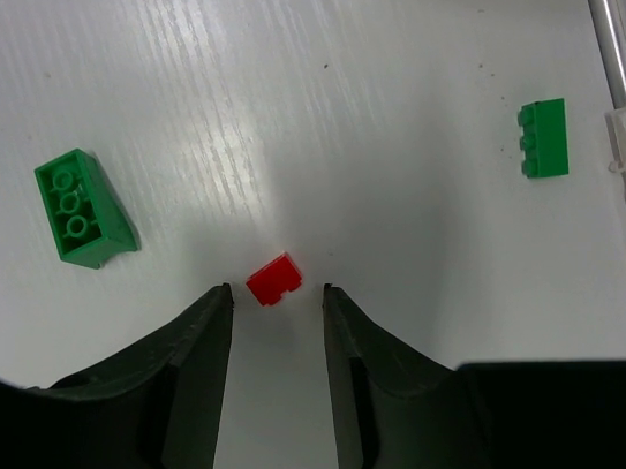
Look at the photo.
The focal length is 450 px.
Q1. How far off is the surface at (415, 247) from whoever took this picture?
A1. 6.0 inches.

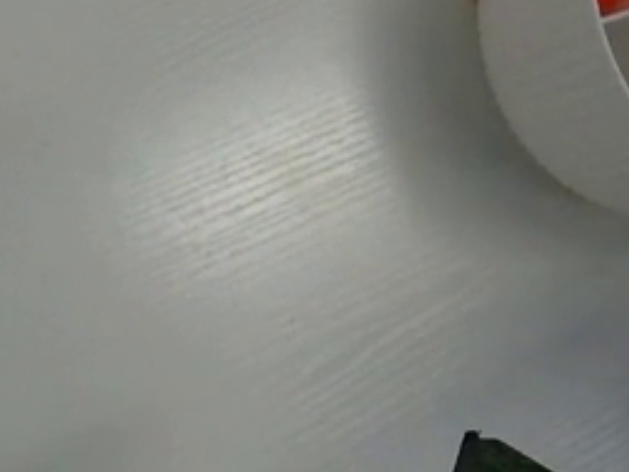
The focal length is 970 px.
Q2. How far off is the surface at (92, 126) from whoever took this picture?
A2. 13.1 inches.

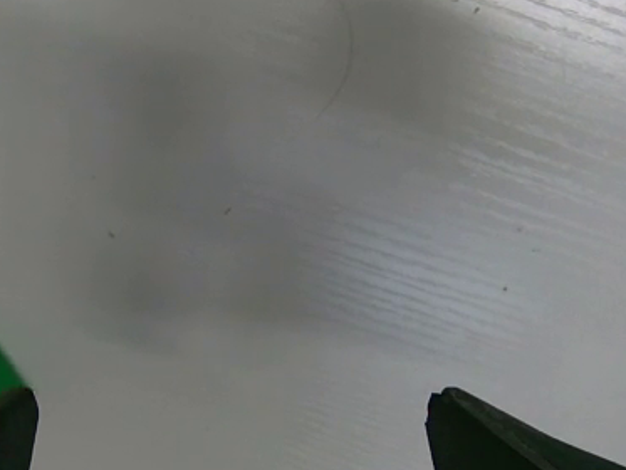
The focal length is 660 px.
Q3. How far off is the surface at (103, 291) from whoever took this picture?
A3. 8.9 inches.

